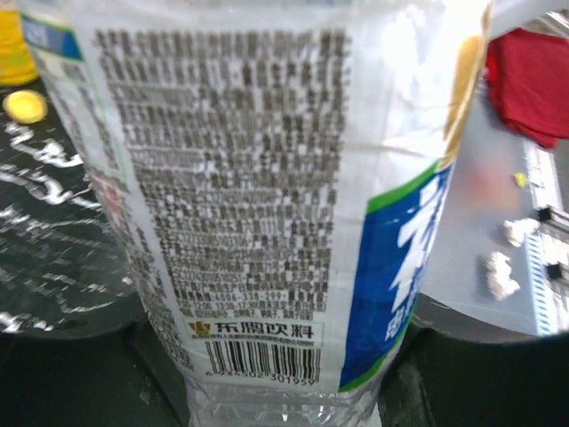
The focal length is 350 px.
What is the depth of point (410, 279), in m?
0.07
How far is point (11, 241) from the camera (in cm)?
30.7
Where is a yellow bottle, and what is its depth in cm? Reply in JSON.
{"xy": [16, 62], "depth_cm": 33.1}
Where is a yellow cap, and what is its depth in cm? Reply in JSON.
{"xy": [24, 106], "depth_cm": 34.1}
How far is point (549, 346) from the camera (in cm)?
4.4
